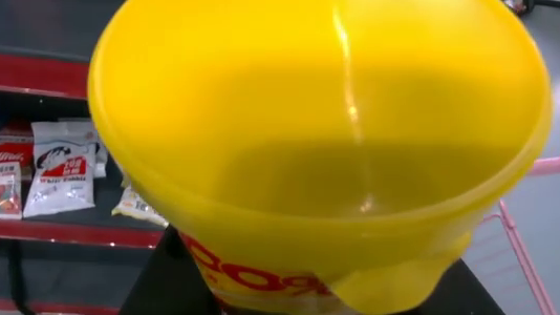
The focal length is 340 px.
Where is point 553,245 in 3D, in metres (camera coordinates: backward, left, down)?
(-1.513, -1.163, 0.375)

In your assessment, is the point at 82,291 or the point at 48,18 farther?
the point at 82,291

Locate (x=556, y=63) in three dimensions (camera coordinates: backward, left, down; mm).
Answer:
(-2645, -2020, -688)

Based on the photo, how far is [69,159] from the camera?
718 mm

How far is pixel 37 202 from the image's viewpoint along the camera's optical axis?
2.229ft

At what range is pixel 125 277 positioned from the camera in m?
0.990

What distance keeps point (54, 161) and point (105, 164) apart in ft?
0.333

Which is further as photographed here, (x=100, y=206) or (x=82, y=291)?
(x=82, y=291)

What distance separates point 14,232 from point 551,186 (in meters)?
2.105

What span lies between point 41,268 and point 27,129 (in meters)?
0.450

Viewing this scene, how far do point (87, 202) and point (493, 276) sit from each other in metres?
1.424

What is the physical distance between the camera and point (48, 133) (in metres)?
0.737

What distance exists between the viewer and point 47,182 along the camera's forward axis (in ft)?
2.269

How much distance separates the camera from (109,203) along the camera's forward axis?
0.718 meters

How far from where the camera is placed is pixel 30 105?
80.5cm

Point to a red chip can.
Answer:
(318, 137)

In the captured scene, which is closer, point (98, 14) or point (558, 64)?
point (98, 14)

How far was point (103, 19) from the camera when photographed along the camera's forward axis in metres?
0.439
